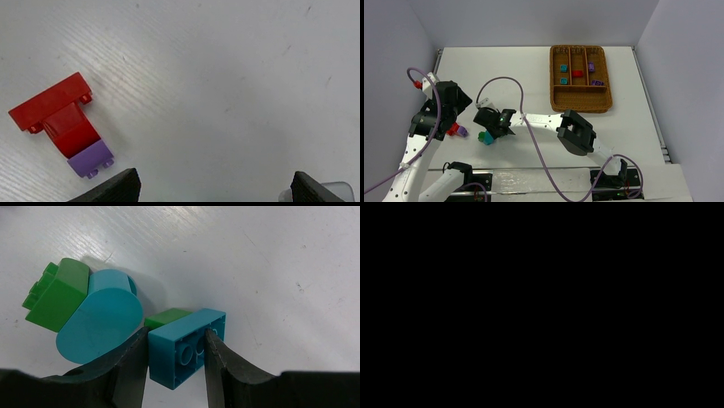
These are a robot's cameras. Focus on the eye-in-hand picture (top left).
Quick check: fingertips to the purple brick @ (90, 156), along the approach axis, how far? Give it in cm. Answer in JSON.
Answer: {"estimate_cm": 8.9}
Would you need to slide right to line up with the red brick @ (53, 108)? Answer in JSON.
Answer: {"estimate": false}
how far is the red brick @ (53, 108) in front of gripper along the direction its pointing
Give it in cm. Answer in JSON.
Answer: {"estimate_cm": 12.1}
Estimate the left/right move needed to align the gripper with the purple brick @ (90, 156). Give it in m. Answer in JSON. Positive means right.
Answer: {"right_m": -0.107}
